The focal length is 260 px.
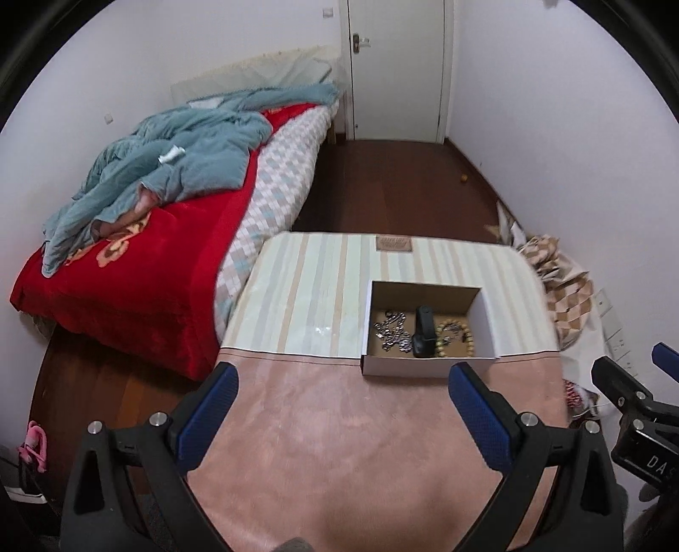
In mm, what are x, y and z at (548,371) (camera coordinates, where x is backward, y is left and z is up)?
(-331, -359, -144)

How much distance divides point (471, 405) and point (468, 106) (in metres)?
2.23

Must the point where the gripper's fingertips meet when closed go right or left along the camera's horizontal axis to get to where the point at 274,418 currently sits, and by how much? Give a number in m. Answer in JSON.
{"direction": "left", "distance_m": 0.094}

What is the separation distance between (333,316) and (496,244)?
1177 millimetres

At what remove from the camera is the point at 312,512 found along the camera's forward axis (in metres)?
0.24

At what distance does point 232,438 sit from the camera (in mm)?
303

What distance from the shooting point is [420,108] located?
1873 millimetres

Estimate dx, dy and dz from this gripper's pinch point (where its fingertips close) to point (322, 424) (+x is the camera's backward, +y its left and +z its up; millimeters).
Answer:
(-189, 26, -150)

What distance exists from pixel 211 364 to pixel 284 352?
230 mm

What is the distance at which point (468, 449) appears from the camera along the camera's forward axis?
278 millimetres

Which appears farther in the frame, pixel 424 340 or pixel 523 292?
pixel 523 292

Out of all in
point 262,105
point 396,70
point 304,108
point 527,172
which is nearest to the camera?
point 527,172

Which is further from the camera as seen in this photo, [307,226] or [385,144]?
[385,144]

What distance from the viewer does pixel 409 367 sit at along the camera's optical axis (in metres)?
0.32

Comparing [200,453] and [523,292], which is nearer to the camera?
[200,453]

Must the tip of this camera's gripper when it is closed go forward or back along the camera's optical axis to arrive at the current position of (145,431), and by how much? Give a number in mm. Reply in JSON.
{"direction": "back", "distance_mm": 74}

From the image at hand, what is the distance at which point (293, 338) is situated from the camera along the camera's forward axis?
0.41 meters

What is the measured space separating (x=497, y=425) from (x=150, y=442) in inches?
4.41

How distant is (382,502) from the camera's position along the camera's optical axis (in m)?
0.24

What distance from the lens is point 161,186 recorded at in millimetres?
605

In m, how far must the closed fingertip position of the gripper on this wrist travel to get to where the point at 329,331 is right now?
0.29

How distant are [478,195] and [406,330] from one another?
60.90 inches

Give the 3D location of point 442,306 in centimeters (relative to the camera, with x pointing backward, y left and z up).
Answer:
(-40.6, -16.6, -2.9)

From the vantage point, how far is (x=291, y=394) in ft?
1.14

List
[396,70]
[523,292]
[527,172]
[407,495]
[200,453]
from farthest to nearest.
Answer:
1. [396,70]
2. [527,172]
3. [523,292]
4. [407,495]
5. [200,453]

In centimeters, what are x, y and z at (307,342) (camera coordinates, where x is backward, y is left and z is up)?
(-40.2, 5.5, -8.4)

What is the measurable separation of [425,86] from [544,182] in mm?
1518
